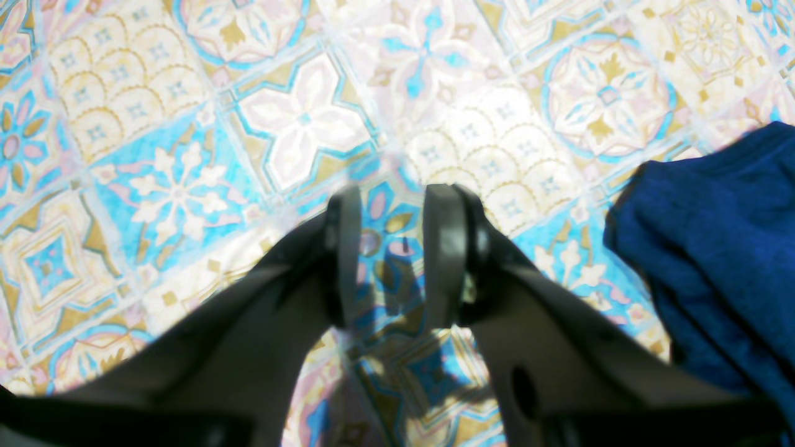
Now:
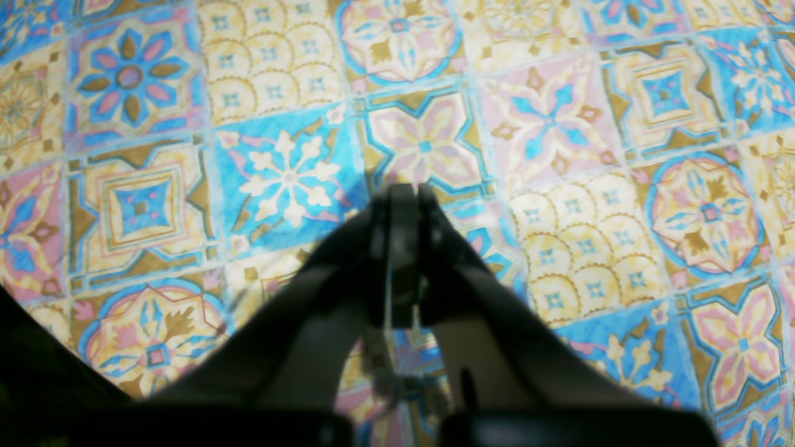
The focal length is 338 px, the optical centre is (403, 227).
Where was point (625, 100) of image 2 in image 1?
[497, 5]
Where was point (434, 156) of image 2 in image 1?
[316, 126]
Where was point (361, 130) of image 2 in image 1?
[236, 123]
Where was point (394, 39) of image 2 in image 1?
[240, 16]
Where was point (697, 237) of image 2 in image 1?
[600, 124]
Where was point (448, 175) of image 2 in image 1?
[334, 141]
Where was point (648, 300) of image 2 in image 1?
[565, 202]
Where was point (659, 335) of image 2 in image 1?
[584, 232]
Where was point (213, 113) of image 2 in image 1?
[83, 153]
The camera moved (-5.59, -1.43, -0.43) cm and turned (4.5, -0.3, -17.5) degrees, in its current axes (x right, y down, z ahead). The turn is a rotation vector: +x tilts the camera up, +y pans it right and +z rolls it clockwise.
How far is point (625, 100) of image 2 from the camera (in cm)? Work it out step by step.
In image 1: (497, 5)
Lens distortion: small
Without the rotation = (497, 5) rotated by (-4.5, 0.3, 17.5) degrees = (551, 77)
Parallax in x = 551 - 625 = -74 px
Pixels from centre = 551 - 403 = 148 px
Depth = (focal length × move right - pixels from centre × move ahead) / parallax = (338 × (-5.59) - 148 × (-0.43)) / (-74) = (-1889.42 - (-63.64)) / (-74) = -1825.78 / (-74) = 24.7 cm
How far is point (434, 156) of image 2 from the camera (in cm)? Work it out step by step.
In image 1: (316, 126)
Lens distortion: small
Without the rotation = (316, 126) rotated by (-4.5, 0.3, 17.5) degrees = (349, 134)
Parallax in x = 349 - 434 = -85 px
Pixels from centre = 349 - 403 = -54 px
Depth = (focal length × move right - pixels from centre × move ahead) / parallax = (338 × (-5.59) - (-54) × (-0.43)) / (-85) = (-1889.42 - 23.22) / (-85) = -1912.64 / (-85) = 22.5 cm
